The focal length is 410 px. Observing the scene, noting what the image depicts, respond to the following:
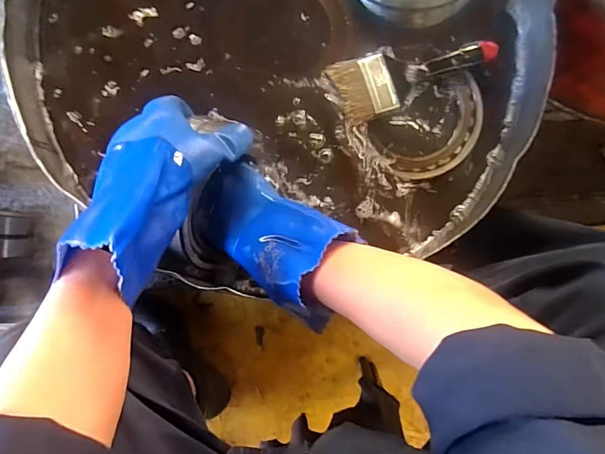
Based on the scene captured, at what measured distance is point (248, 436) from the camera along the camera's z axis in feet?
2.512

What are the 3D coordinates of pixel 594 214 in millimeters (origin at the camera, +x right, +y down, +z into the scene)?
(588, -25, 828)

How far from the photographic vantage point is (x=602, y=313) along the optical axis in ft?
1.104

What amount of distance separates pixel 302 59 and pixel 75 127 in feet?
0.890

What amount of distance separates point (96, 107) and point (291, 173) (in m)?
0.232

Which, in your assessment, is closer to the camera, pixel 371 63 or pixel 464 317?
pixel 464 317

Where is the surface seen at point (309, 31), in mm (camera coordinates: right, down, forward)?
(9, -232, 488)

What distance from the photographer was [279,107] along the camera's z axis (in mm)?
476

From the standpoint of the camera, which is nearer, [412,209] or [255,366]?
[412,209]

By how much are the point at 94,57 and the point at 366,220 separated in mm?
365

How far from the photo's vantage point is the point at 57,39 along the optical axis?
1.543 ft

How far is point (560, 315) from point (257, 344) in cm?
54.0

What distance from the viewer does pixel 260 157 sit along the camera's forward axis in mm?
477

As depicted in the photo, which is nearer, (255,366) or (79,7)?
(79,7)

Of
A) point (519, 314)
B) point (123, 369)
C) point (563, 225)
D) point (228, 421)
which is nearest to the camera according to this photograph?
point (519, 314)

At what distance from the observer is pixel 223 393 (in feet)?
2.413

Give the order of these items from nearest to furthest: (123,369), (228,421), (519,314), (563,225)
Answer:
(519,314)
(123,369)
(563,225)
(228,421)

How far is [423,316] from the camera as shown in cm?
29.6

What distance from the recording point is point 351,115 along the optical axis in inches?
18.82

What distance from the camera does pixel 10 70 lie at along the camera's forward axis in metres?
0.412

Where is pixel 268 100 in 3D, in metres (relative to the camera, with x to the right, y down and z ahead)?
(-0.040, -0.147, 0.476)

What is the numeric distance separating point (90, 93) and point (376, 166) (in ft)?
1.103

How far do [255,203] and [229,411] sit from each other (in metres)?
0.520
